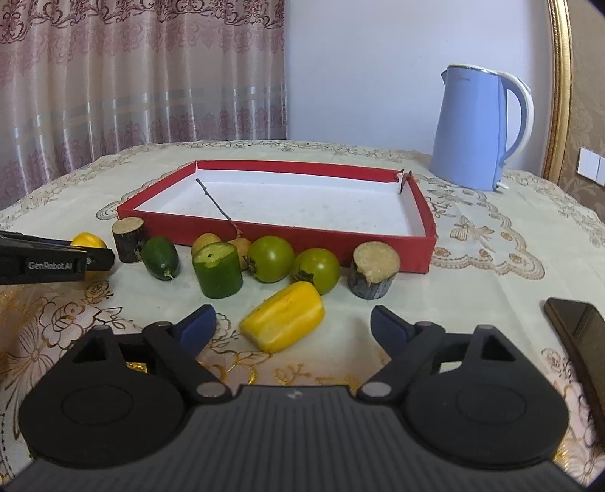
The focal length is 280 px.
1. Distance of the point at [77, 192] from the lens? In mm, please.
Estimated at 436 mm.
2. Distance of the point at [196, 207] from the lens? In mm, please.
Estimated at 341 mm.
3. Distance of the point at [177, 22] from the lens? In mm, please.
Estimated at 820 mm.
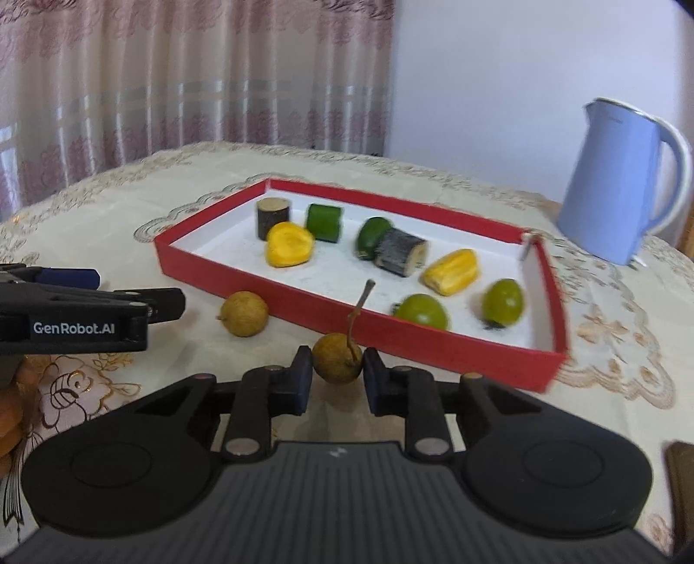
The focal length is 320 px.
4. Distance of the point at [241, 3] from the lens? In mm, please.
Estimated at 764 mm.
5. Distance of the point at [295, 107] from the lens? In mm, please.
Estimated at 1055 mm.
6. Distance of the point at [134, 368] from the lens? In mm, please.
Estimated at 168 mm.
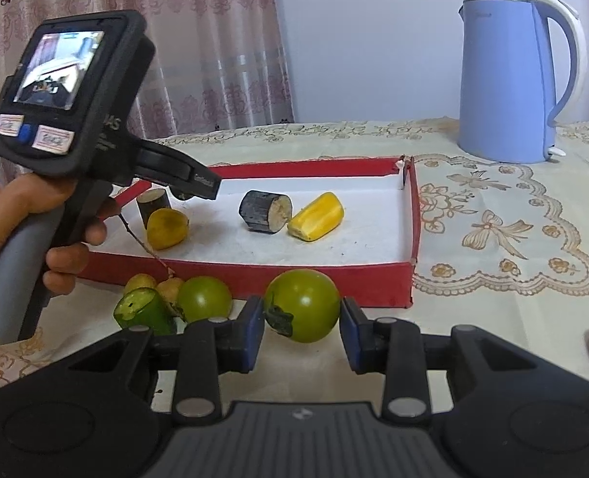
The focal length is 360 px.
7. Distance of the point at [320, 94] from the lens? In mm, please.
Estimated at 1366 mm.
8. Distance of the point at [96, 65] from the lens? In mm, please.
Estimated at 136 mm.
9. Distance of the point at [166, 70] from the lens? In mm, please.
Estimated at 1047 mm.
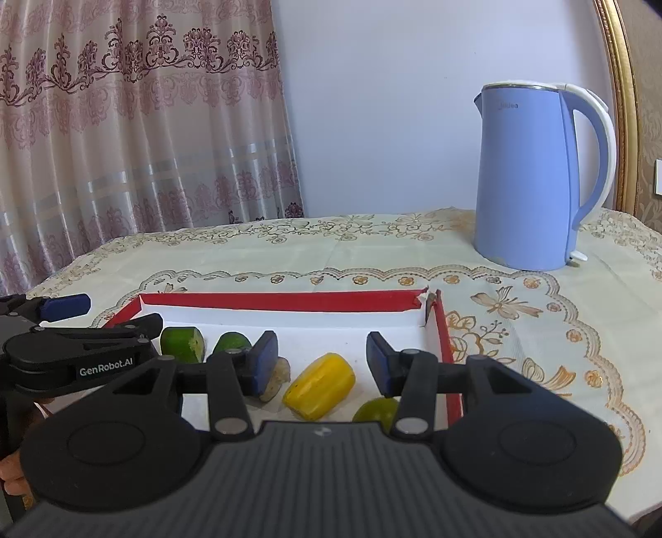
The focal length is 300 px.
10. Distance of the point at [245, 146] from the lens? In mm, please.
Estimated at 1195 mm.
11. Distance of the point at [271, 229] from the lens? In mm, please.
Estimated at 583 mm.
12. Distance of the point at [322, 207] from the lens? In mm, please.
Estimated at 1373 mm.
